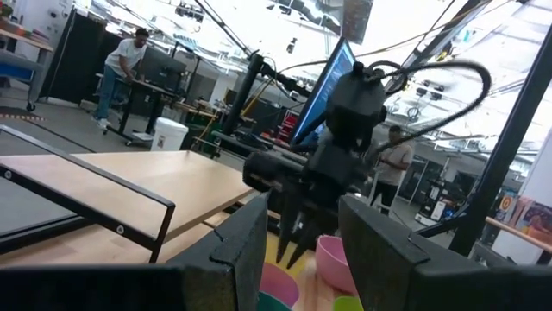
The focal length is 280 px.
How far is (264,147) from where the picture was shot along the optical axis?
51.28 inches

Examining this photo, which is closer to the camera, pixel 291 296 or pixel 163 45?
pixel 291 296

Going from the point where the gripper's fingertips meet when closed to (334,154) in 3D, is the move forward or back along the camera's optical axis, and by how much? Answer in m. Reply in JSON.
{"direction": "forward", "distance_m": 0.212}

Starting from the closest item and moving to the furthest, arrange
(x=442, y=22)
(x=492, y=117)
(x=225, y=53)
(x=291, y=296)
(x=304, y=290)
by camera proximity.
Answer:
(x=291, y=296) → (x=304, y=290) → (x=442, y=22) → (x=492, y=117) → (x=225, y=53)

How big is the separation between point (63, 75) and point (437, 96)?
246.67 inches

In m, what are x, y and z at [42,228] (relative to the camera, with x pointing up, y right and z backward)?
(-0.101, -0.339, -0.397)

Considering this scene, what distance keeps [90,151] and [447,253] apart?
4.053 meters

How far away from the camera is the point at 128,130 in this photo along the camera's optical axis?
4779 millimetres

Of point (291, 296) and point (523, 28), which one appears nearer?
point (291, 296)

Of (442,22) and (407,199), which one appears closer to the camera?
(442,22)

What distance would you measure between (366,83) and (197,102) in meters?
5.238

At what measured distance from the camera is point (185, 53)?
5211 mm

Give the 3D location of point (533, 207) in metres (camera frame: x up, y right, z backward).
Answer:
(-0.485, 2.497, -2.708)

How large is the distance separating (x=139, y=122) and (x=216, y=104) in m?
1.387

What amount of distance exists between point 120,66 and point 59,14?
1482 millimetres

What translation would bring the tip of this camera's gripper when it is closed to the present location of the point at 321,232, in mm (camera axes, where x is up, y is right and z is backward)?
(-67, 39, -214)

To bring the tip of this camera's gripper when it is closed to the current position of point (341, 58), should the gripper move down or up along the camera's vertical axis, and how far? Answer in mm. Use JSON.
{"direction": "up", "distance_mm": 414}

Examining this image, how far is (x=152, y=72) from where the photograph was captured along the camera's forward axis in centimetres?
451.1

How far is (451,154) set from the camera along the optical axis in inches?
182.37

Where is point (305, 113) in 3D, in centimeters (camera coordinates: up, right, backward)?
(16.9, 10.4, -106.3)

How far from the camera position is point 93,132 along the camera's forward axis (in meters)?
4.201

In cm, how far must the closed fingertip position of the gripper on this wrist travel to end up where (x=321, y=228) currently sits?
22.4

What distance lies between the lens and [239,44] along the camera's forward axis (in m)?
4.977

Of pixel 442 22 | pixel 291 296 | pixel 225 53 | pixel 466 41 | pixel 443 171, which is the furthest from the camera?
pixel 225 53

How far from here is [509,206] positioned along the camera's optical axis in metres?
2.907

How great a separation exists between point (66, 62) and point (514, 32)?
6.626m

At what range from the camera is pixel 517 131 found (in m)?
0.642
